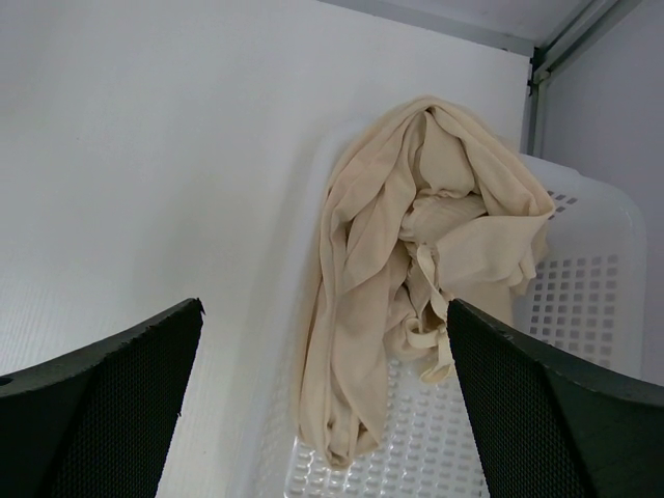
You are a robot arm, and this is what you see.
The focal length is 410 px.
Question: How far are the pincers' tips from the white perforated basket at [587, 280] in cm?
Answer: Close to 29 cm.

